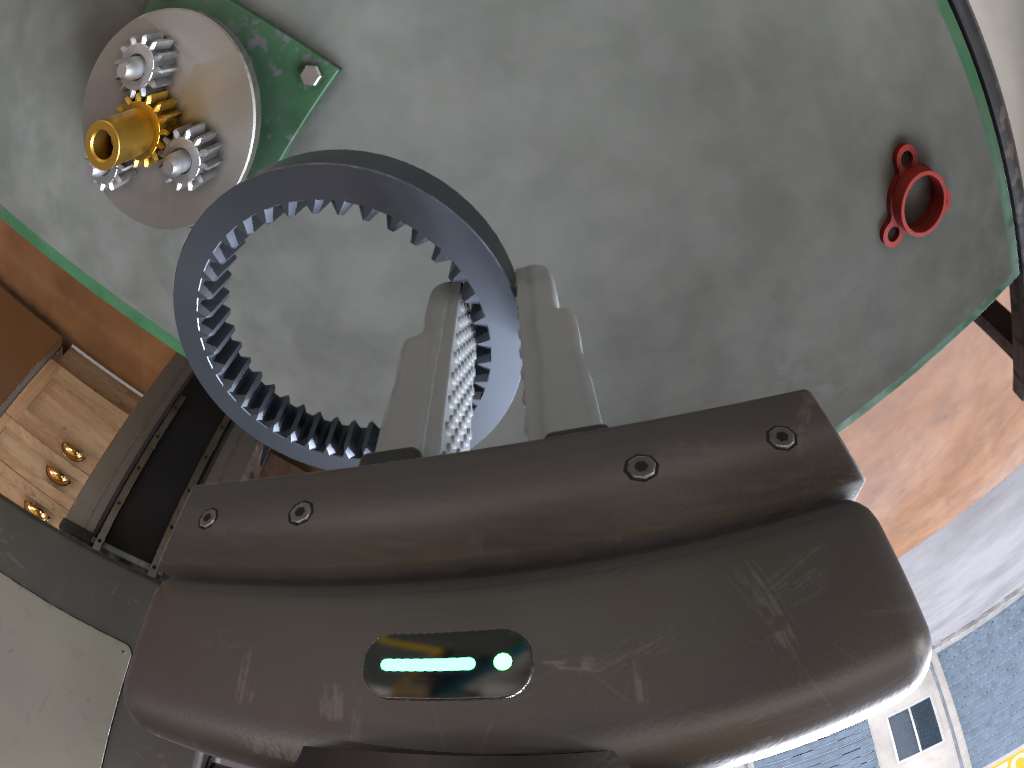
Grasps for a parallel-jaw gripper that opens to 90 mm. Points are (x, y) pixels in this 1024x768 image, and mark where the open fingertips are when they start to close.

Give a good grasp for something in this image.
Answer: [[901, 256], [926, 148]]

